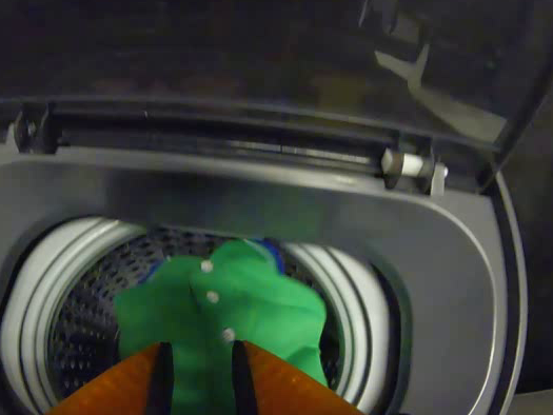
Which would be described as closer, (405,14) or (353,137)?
(405,14)

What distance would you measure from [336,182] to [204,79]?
0.099 metres

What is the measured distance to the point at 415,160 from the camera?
0.633 ft

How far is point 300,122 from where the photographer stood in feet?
0.638

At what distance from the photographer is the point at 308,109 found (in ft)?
0.617

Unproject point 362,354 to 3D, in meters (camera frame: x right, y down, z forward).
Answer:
(0.072, 0.127, 0.232)

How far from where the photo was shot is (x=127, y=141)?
0.195 metres

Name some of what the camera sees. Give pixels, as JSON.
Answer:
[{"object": "green garment", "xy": [218, 312]}, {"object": "drum", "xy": [50, 322]}]

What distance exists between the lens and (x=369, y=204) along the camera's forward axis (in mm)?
200

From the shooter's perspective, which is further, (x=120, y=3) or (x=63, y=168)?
(x=63, y=168)

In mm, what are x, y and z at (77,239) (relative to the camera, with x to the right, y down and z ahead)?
(-157, 31, 237)

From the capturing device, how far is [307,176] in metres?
0.193

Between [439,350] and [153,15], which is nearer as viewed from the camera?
[153,15]

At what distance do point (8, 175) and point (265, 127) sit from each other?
0.582 feet

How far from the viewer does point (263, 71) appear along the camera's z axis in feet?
0.549

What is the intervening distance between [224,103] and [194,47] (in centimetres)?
4.3

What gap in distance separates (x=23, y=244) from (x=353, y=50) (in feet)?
0.927

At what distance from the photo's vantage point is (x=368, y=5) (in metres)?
0.129
